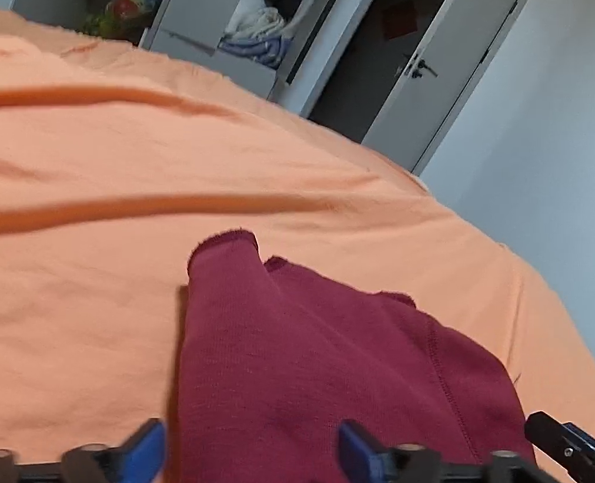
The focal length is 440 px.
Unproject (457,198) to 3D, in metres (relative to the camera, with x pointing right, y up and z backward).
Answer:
(1.115, 0.326, -2.949)

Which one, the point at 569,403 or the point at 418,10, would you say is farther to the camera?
the point at 418,10

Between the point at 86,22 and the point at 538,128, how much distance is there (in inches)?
122.42

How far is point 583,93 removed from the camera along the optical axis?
2.022m

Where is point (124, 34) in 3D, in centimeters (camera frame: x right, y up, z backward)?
(-102.9, 134.8, -240.8)

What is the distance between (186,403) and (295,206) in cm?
31.8

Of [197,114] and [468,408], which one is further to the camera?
[197,114]

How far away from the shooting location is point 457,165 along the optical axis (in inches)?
112.37

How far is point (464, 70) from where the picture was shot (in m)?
2.475

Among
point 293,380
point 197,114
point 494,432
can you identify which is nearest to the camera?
point 293,380

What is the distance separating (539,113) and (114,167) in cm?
274.2

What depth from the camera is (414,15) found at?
355.3 cm

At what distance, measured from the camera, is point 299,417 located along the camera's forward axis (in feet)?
0.609

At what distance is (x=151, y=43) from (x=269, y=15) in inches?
28.43

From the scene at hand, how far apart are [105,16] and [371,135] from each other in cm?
186.6

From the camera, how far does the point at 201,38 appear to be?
95.56 inches

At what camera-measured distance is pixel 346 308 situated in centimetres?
28.7

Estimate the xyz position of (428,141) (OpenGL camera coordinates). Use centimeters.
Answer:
(87.2, 68.5, -280.0)

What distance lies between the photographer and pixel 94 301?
0.247 m

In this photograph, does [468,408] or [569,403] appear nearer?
[468,408]

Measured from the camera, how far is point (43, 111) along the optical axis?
1.367 ft

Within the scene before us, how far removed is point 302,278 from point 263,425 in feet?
0.450

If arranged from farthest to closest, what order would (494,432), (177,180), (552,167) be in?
(552,167), (177,180), (494,432)
